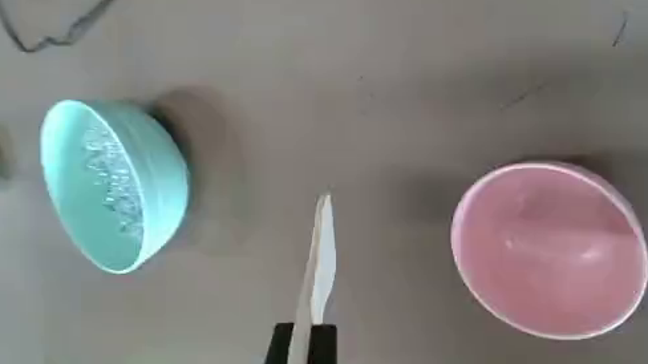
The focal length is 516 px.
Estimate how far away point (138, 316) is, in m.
0.79
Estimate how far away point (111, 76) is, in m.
0.65
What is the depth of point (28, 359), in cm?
116.5
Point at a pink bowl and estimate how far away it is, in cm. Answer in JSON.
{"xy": [548, 250], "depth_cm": 36.4}
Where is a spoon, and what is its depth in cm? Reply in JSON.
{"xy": [312, 303], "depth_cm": 16.3}
